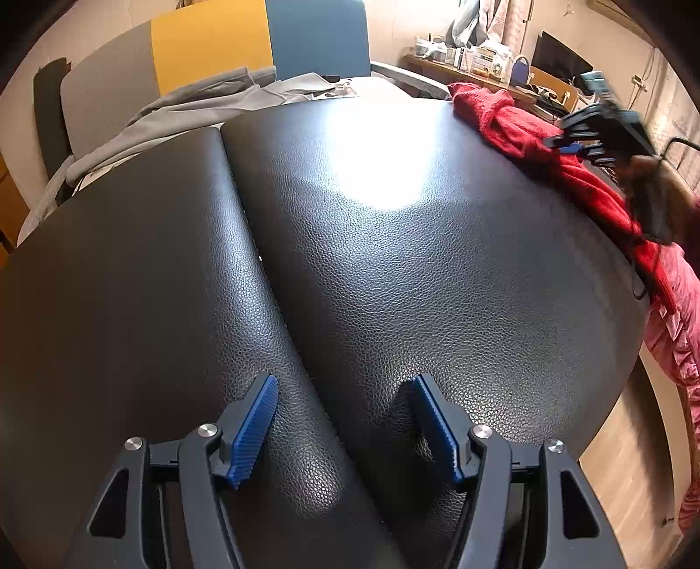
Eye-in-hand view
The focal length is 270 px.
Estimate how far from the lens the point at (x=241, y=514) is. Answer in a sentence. The z-distance from the camera to the point at (x=241, y=514) is 9.4 cm.
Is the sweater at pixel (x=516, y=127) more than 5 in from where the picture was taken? Yes.
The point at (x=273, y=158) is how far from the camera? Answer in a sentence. From where the picture was taken, the point at (x=273, y=158) is about 26.4 cm away.
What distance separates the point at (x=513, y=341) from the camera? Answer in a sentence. Measured from the camera, the point at (x=513, y=341) is 16.1 cm away.
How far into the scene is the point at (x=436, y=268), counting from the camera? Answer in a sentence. The z-distance from the camera to the point at (x=436, y=268) is 18.9 cm.
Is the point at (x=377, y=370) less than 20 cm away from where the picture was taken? Yes.
